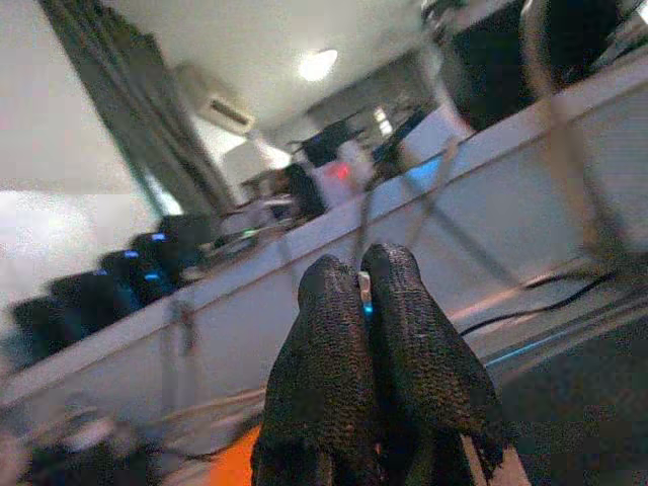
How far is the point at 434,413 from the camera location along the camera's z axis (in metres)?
0.06

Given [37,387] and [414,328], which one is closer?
[414,328]

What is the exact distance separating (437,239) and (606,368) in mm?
217

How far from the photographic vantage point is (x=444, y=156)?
46.8 cm

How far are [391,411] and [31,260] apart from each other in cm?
92.0

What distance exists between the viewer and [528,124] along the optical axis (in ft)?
1.53

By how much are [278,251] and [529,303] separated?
0.31 meters

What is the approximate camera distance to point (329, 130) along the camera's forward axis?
0.53 metres

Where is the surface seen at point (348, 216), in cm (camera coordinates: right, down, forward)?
(2.4, -3.5, 49.7)

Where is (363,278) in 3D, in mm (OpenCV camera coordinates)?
(7, 7, 88)

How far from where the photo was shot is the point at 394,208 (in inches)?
19.38

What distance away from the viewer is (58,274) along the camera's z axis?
810 mm

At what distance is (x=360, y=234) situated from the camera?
498 millimetres

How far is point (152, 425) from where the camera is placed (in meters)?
0.57

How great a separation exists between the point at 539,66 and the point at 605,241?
0.20m

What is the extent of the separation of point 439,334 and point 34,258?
3.048ft

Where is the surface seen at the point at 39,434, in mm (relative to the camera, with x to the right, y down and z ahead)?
(-427, 279, 592)

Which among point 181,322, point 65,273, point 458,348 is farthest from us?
point 65,273

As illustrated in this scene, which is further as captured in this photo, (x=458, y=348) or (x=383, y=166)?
(x=383, y=166)

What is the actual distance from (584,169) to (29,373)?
2.560 ft

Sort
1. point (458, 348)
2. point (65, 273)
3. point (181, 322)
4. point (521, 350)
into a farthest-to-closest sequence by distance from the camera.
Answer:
point (65, 273), point (181, 322), point (521, 350), point (458, 348)

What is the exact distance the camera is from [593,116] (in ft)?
1.52

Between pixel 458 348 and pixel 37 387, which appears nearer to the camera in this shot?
pixel 458 348
